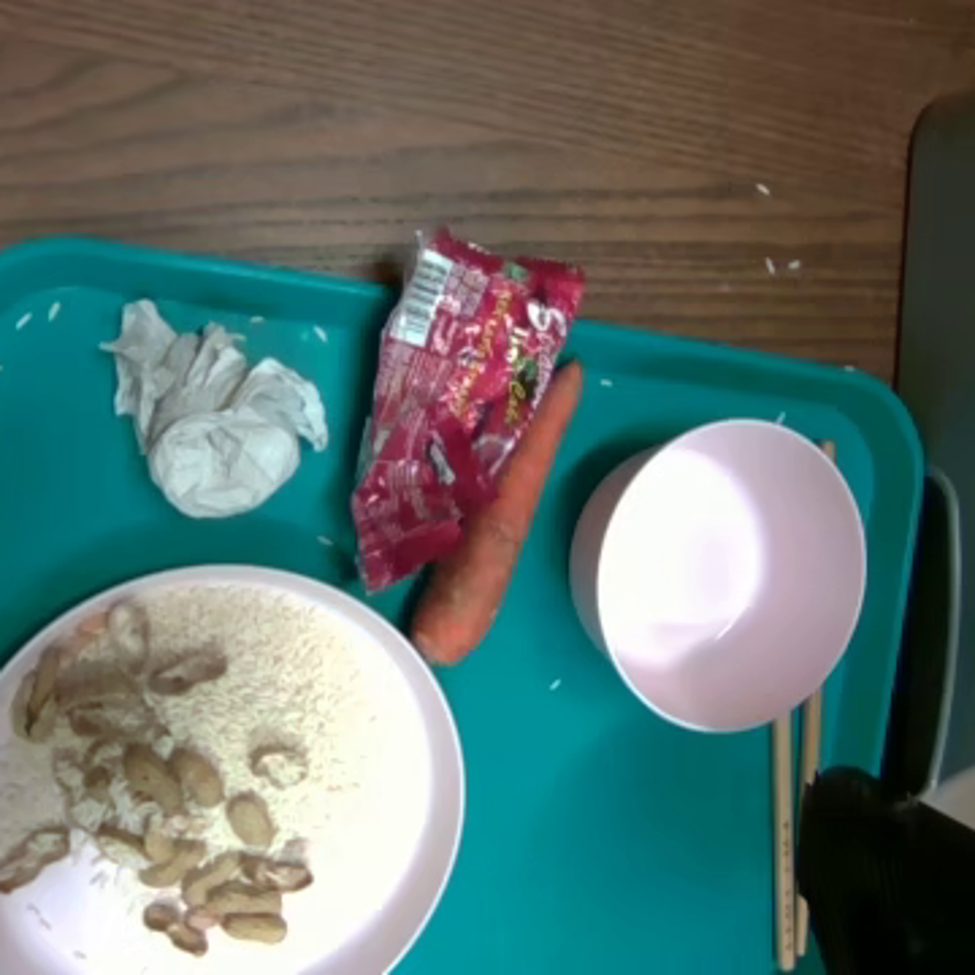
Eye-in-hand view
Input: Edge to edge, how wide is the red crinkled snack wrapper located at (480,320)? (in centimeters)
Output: 5.7 centimeters
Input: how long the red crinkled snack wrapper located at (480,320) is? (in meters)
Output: 0.127 meters
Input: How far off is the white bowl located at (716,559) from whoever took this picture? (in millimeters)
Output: 381 millimeters
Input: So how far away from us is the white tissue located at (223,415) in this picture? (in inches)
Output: 11.7 inches
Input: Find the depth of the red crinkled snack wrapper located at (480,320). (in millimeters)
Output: 318 millimeters
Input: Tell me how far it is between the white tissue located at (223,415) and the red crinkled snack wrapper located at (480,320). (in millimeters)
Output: 98 millimeters
